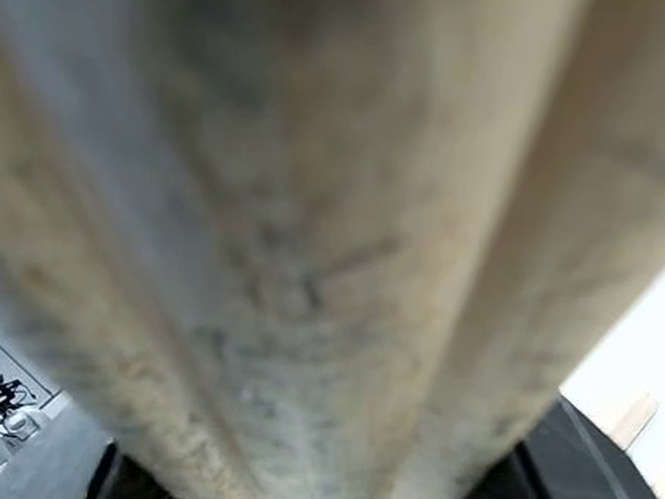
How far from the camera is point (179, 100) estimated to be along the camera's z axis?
35 millimetres

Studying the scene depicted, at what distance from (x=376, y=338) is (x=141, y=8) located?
0.033 m

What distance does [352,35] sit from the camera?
33 millimetres

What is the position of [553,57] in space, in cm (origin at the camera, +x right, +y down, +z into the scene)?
(1.6, -1.3, 3.6)

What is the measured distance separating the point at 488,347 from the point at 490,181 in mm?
20

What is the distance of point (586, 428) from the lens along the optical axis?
0.064 m

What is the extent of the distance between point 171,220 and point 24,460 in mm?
46

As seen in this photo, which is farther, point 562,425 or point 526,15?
point 562,425

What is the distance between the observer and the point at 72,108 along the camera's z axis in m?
0.036

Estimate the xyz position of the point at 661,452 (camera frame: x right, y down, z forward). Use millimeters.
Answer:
(217, 134, 312)

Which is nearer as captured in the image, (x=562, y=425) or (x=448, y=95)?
(x=448, y=95)

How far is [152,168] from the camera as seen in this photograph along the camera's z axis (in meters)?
0.038

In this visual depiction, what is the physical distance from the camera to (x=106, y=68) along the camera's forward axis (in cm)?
3.4

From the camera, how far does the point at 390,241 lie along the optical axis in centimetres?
4.1

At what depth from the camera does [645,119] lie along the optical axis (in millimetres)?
38

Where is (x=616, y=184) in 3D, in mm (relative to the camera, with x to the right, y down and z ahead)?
(23, -5, 40)

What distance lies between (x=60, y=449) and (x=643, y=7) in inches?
3.01

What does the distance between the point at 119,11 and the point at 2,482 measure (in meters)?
0.059

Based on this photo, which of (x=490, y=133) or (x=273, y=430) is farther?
(x=273, y=430)

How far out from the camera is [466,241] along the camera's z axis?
0.141ft
